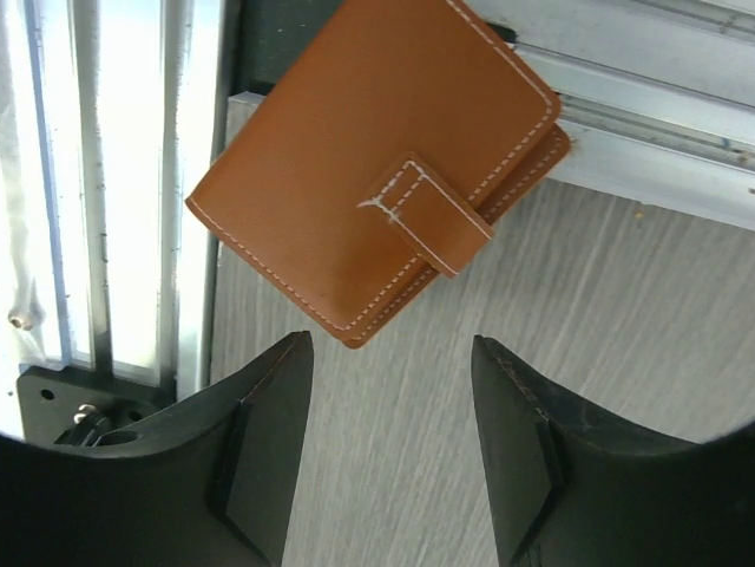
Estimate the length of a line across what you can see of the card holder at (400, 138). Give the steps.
Actual span: about 10.5 cm
Edges: (273, 283), (494, 34)
Span in the image = sqrt((494 - 273)^2 + (283 - 34)^2) = 333 px
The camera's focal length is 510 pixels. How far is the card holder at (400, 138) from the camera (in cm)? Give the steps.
Distance from the camera = focal length * actual span / span in the image = 510 * 10.5 / 333 = 16.1 cm
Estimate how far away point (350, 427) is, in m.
0.23
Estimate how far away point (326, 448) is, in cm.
24.0
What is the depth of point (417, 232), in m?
0.16
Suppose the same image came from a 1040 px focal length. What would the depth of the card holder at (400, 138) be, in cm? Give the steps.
Distance from the camera = focal length * actual span / span in the image = 1040 * 10.5 / 333 = 32.8 cm
